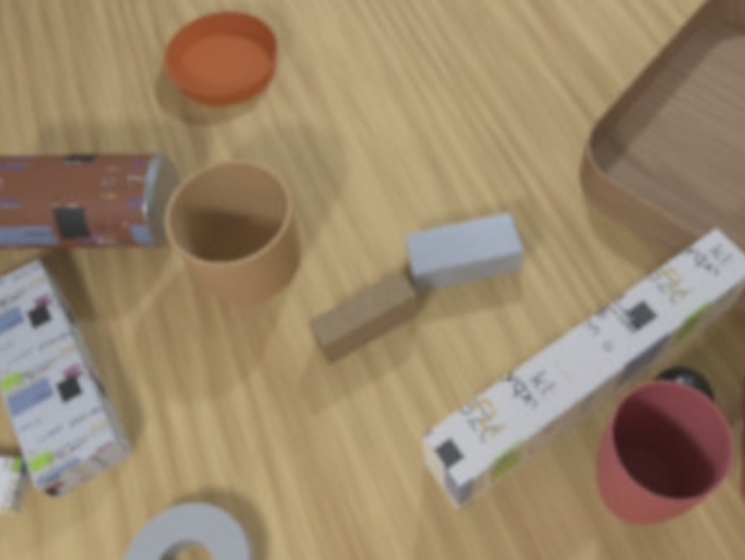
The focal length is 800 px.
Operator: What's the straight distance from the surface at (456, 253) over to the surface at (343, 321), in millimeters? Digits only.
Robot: 90
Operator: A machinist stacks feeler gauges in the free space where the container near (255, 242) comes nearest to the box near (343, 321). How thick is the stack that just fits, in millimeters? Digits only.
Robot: 44
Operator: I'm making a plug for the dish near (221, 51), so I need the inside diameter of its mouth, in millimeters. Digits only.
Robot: 90
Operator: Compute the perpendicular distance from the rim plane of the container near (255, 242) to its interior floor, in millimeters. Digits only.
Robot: 60
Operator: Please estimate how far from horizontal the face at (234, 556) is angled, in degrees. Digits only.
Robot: 0
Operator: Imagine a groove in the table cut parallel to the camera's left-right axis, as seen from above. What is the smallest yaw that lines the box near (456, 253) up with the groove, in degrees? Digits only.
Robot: 11
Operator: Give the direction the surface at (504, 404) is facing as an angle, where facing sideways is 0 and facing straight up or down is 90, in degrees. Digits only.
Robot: 90
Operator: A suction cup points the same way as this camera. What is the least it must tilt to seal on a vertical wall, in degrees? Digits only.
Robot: 62
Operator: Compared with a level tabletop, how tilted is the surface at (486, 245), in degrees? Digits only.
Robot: 1
